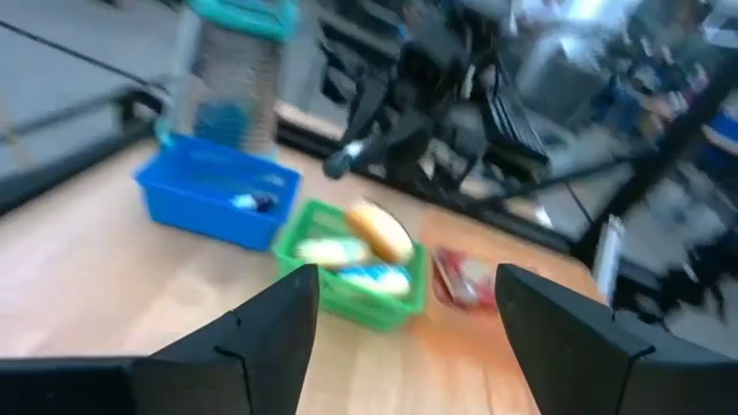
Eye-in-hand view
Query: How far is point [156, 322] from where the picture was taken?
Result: 12.2 inches
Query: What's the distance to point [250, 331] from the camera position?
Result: 2.6 inches
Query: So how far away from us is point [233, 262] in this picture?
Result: 15.4 inches
